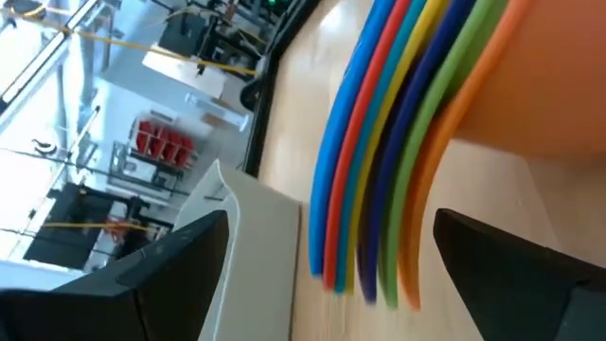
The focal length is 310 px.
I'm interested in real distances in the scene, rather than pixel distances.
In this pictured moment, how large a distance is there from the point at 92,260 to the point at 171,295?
2.86 meters

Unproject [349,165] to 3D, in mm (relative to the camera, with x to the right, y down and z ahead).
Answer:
(10, -2, 72)

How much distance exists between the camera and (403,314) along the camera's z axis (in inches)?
5.66

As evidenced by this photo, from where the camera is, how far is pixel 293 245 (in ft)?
0.83

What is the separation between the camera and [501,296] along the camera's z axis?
76mm

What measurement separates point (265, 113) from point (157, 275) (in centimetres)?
44.7

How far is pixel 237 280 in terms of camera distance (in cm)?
21.0

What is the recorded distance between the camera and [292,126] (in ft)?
1.22

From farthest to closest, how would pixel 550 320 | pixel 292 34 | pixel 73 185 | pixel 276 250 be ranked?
pixel 73 185, pixel 292 34, pixel 276 250, pixel 550 320

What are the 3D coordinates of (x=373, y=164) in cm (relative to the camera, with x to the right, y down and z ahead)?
(1.7, -0.2, 7.6)

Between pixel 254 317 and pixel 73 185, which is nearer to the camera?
pixel 254 317

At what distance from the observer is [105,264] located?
2367mm

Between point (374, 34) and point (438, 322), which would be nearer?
point (374, 34)

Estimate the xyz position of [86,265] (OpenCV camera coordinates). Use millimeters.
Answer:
(-1670, 706, 2316)

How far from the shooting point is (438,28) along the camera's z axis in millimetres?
64

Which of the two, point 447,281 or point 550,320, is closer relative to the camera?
point 550,320

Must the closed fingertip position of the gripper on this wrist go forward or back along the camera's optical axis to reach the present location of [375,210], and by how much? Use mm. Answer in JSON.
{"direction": "back", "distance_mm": 33}

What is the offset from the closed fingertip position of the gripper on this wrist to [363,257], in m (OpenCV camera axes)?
(0.005, 0.003, -0.028)

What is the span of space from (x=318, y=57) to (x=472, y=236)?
33.1 cm

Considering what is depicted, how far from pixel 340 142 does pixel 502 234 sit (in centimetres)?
5.1

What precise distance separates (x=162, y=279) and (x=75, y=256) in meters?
2.86

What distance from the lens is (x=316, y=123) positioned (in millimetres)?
310

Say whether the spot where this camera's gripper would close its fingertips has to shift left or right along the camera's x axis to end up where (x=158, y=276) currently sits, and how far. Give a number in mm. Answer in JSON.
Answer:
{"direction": "left", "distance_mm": 41}

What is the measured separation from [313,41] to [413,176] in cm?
38.7

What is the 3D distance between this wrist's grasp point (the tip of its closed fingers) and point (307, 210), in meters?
0.16

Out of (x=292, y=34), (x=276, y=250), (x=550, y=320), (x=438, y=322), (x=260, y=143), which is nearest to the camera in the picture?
(x=550, y=320)

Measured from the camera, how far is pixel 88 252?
233.2 cm
